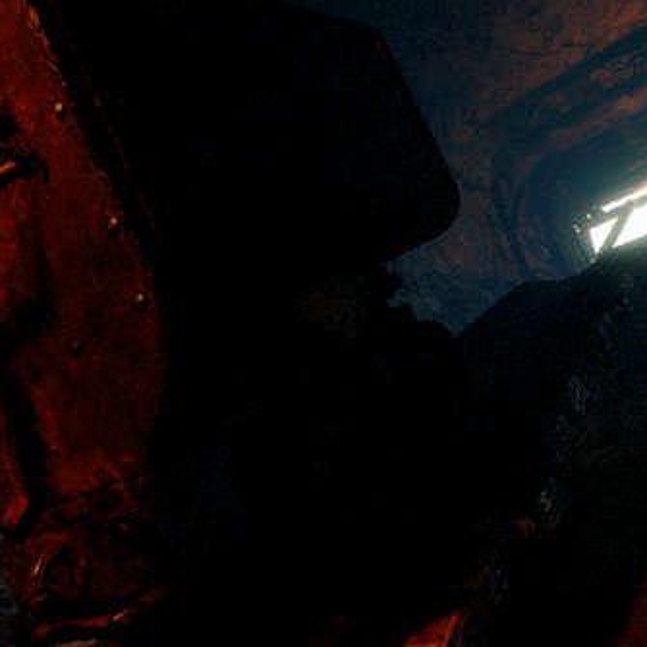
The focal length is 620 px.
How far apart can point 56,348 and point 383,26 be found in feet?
25.1

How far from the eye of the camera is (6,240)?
113 cm

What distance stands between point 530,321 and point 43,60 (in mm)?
3353

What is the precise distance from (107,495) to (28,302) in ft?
1.27

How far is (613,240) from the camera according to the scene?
16172mm

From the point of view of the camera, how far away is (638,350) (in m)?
3.56

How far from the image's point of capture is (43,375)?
3.88 ft

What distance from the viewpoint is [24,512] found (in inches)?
47.5

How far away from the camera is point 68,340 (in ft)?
3.66

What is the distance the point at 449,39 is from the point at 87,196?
8.38 meters

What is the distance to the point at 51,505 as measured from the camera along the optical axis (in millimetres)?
1277

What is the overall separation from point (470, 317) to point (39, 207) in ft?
30.5

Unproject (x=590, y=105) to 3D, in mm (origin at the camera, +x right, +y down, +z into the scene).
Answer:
(4224, -3534, 9549)

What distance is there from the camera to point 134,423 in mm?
1079

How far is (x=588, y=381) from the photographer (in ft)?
11.5

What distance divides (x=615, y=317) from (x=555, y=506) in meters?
1.91

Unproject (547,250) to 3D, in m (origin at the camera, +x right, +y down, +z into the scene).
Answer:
(4.94, -1.74, 13.71)

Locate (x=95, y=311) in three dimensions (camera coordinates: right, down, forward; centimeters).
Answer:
(-39, -3, 106)
